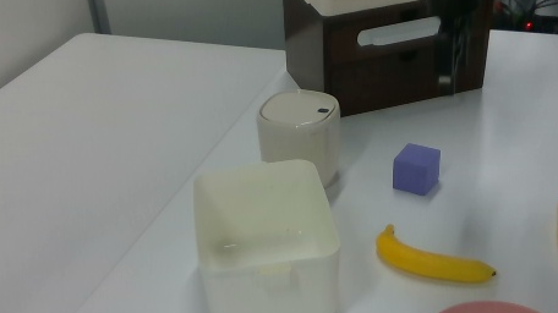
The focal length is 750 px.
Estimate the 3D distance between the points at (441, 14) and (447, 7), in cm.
1.3
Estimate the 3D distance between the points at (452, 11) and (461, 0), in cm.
2.0
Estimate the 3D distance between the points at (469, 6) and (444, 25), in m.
0.040
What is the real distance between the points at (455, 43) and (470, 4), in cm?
5.9
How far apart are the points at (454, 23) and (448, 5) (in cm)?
2.9
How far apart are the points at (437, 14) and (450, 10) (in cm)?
2.1
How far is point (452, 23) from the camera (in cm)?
103.9
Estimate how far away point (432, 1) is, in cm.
103.8
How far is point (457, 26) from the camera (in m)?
1.044
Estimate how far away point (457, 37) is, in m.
1.054
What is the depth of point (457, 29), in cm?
104.7
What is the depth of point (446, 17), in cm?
103.7
